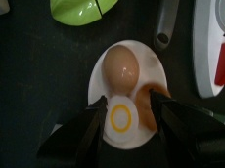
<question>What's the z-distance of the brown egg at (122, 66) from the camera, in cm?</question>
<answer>15.9 cm</answer>
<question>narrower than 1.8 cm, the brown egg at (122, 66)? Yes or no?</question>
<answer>no</answer>
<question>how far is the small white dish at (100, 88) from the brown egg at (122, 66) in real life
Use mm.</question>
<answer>39 mm</answer>
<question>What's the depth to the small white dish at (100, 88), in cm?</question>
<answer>18.1 cm</answer>
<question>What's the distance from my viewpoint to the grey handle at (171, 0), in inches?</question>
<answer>6.4 in</answer>
